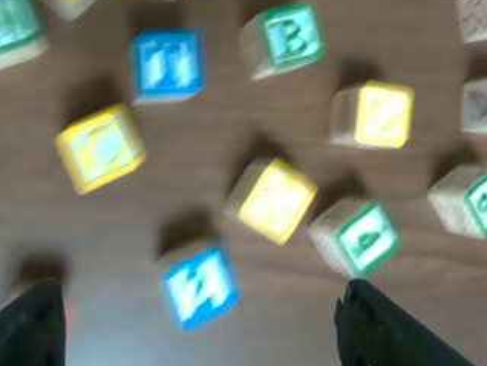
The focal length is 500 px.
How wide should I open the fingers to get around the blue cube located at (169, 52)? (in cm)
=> Just about 3.4 cm.
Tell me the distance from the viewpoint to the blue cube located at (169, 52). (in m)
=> Around 0.240 m.
